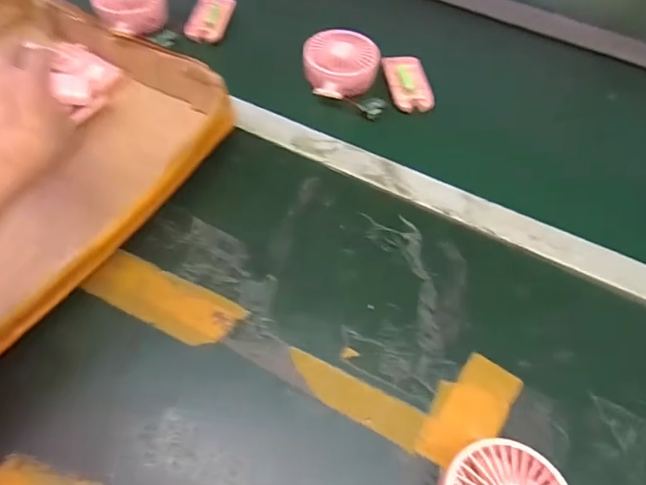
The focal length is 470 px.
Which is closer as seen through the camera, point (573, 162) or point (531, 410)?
point (531, 410)

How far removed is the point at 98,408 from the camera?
1.172 feet

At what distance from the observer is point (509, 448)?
32.3 cm

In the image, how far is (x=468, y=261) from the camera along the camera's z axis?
0.45m

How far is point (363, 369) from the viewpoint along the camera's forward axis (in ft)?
1.28

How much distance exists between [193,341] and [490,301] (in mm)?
268

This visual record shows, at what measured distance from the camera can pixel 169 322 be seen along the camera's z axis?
398 mm

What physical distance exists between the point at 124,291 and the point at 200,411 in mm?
126

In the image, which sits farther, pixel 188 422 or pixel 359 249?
pixel 359 249

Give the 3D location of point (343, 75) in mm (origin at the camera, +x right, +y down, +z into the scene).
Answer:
(24, -198, 553)

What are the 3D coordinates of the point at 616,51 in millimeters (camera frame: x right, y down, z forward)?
(421, -274, 668)

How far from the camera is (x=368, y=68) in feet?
1.83

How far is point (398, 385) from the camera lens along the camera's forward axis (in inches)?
15.15

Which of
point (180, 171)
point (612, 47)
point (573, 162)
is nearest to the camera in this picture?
point (180, 171)

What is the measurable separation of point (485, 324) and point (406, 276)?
0.268 feet

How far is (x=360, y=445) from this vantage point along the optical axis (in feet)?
1.16

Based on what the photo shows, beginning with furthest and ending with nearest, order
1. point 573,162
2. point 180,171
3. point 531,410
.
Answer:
point 573,162
point 180,171
point 531,410

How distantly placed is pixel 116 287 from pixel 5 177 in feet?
0.42

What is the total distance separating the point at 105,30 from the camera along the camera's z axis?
0.52 meters

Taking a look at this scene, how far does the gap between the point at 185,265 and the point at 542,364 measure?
32.9 cm

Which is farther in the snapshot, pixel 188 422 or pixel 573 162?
pixel 573 162

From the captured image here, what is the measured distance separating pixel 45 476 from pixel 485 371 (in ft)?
1.12

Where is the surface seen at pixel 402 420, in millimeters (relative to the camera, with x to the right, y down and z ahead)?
(63, 141, 369)
